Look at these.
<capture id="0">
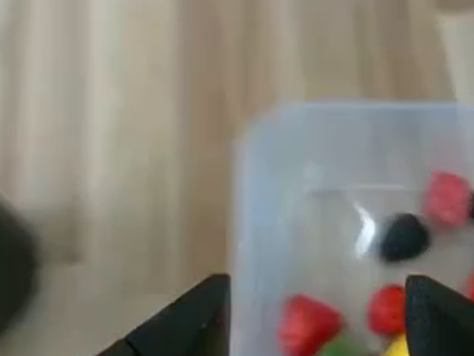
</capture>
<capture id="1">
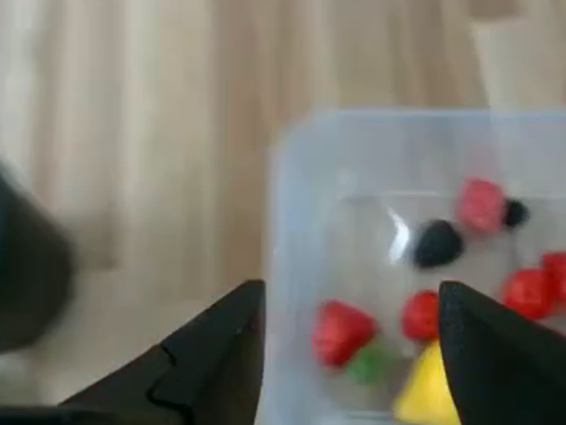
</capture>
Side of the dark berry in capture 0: right.
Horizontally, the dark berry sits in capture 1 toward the right.
